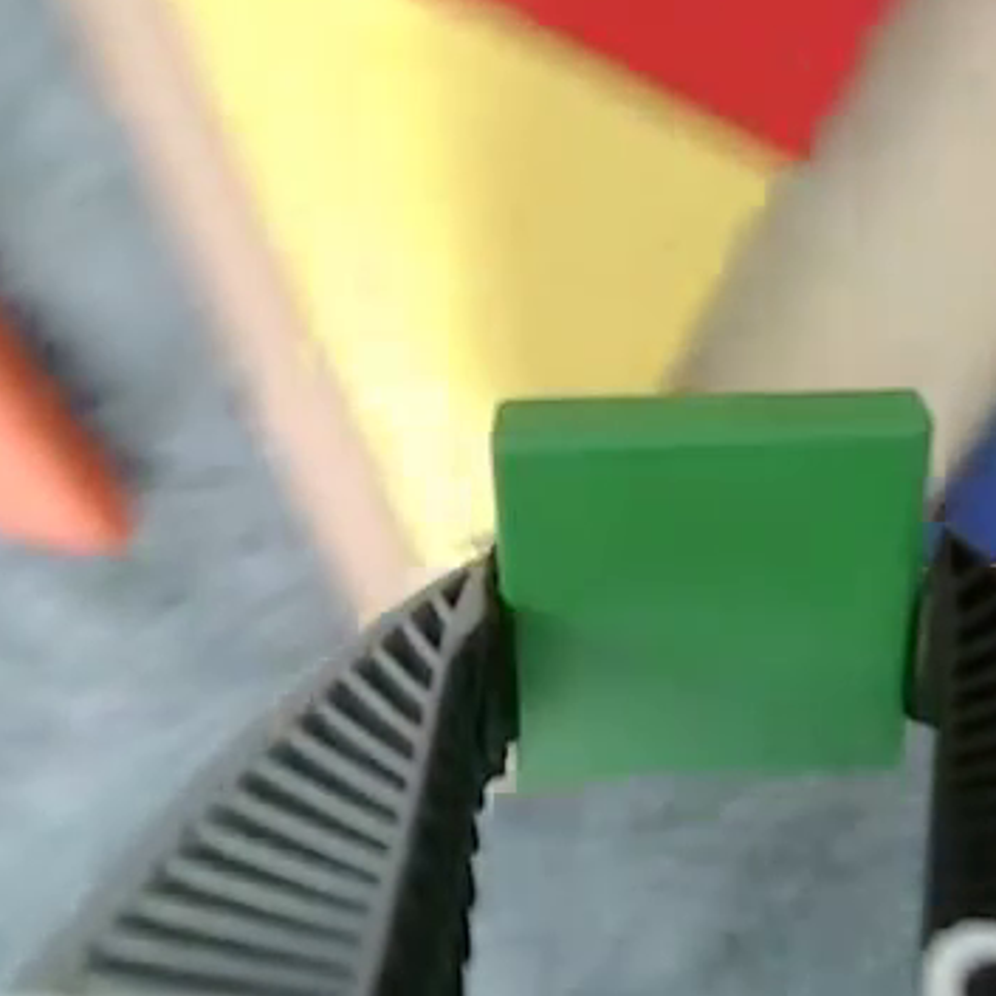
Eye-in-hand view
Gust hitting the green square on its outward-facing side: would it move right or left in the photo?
Left
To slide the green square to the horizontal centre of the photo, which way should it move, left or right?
Left
